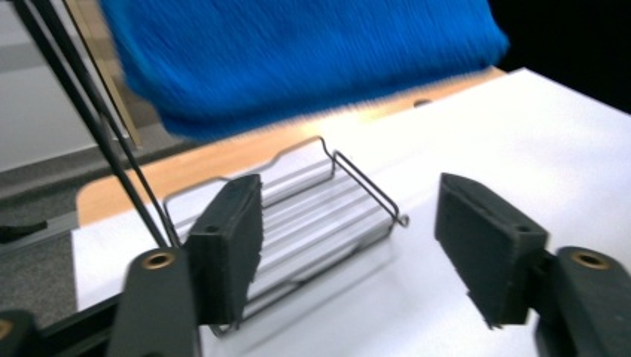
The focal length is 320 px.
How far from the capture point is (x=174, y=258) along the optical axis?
6.6 cm

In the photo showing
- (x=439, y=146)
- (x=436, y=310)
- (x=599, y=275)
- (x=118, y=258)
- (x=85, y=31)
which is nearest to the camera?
(x=599, y=275)

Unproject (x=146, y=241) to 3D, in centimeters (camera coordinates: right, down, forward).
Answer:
(-17.8, 6.6, 33.8)

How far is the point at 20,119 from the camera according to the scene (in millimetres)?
1082

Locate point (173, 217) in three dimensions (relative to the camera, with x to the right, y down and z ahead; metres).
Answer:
(-0.160, 0.044, 0.362)

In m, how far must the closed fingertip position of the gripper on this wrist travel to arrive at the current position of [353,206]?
0.272

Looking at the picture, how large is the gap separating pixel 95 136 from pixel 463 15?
0.155 metres

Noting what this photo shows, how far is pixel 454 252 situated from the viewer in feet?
0.296

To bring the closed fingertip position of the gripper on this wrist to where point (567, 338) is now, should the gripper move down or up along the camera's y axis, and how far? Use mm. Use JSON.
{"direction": "down", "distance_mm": 21}

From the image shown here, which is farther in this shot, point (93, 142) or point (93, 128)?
point (93, 142)

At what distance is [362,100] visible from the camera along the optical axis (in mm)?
134

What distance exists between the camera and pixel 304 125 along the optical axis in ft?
1.714

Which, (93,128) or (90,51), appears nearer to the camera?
(93,128)

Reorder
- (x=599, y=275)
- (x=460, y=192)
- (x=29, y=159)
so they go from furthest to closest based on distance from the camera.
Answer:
(x=29, y=159) → (x=460, y=192) → (x=599, y=275)

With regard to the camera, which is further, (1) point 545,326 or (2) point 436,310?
(2) point 436,310

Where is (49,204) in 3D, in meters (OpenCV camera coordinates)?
(-0.969, 0.094, 1.166)

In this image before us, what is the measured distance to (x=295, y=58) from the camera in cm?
11.7

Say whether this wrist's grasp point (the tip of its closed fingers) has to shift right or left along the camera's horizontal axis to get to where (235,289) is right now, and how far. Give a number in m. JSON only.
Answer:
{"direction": "left", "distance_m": 0.028}

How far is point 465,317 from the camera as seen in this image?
0.951 feet

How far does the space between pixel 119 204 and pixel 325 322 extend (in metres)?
0.288

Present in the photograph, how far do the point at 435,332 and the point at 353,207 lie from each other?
0.504ft

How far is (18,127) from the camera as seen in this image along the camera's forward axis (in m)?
1.092

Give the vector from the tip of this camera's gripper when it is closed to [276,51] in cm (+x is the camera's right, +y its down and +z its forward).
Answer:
(-2.4, -5.3, 0.1)

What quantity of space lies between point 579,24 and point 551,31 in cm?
9.2

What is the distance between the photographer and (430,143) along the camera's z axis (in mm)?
473

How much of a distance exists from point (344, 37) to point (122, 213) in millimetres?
368

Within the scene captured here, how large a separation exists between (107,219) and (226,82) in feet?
1.079
